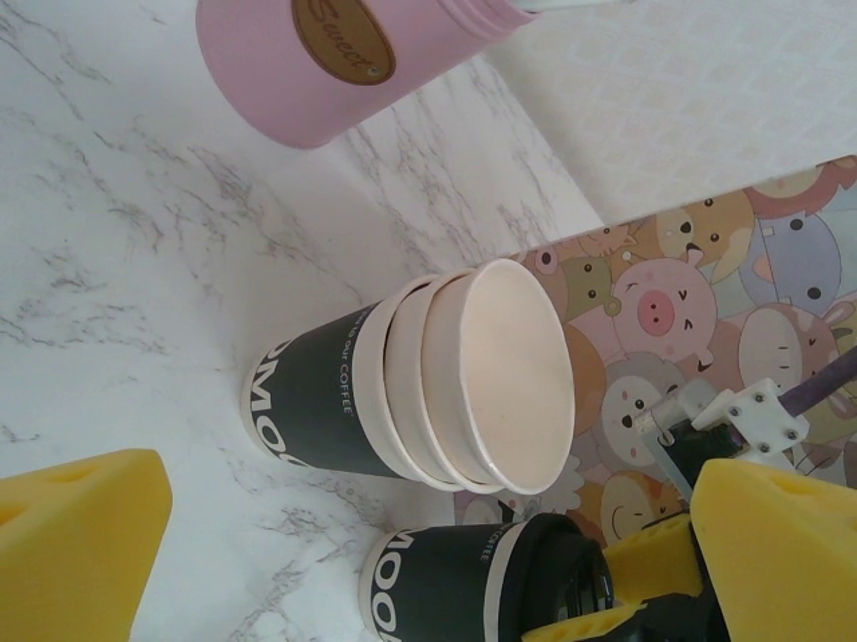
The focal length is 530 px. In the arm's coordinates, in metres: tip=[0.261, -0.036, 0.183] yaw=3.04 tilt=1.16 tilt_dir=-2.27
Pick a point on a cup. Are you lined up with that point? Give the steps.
Cup: at (498, 381)
Spot straight below the gripper: (72, 488)
Gap right in the image ≈ 0.115 m
Gap up in the image ≈ 0.047 m
Image right, in the arm's axes = (cos(yaw), sin(yaw)) = (cos(3.04), sin(3.04)) = (-0.995, 0.101)
Image up, in the arm's axes = (-sin(yaw), cos(yaw)) = (-0.101, -0.995)
Move = gap right * image right + gap up * image up = 0.115 * (-0.995, 0.101) + 0.047 * (-0.101, -0.995) = (-0.119, -0.035) m
Goal = tip + move = (0.261, -0.036) + (-0.119, -0.035) = (0.142, -0.071) m
Distance to move = sqrt((-0.119)^2 + (-0.035)^2) = 0.124 m
Lined up (within 0.02 m)? 0.124 >= 0.02, so no
